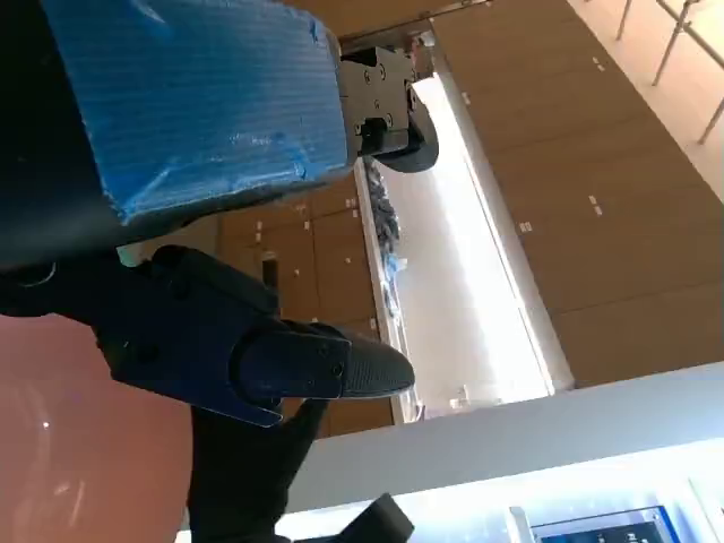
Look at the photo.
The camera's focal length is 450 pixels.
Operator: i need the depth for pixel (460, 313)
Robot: 2.30 m
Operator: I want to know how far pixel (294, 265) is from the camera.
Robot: 2.22 m
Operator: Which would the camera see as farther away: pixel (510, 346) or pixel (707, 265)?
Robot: pixel (510, 346)
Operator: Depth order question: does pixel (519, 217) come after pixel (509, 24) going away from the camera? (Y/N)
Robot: N
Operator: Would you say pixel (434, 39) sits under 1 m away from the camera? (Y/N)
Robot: N
